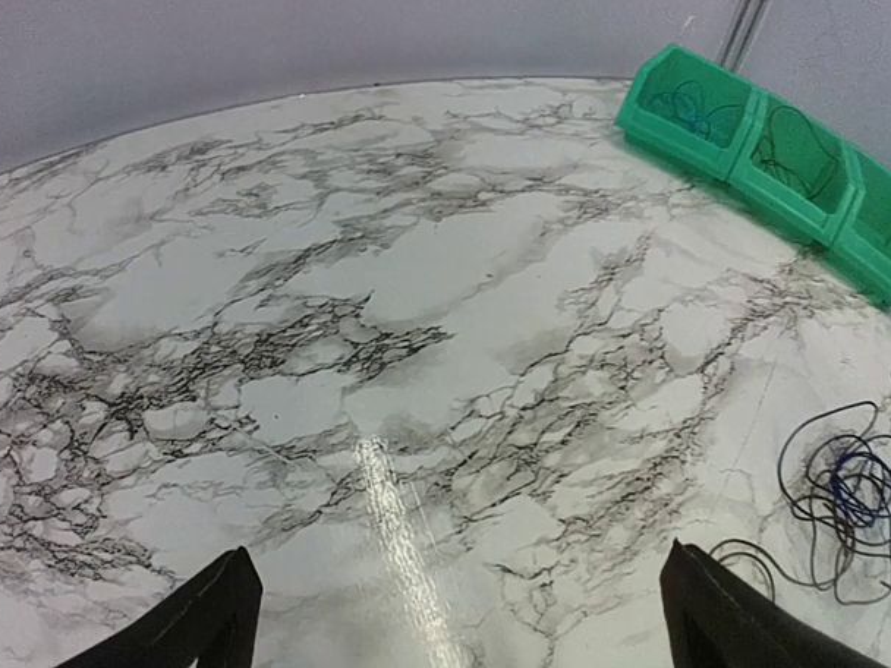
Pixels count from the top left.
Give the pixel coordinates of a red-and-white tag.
The camera can't see the red-and-white tag from here.

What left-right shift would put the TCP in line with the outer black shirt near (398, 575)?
I can't find the outer black shirt in this picture.

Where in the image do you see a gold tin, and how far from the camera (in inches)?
I don't see any gold tin in this image.

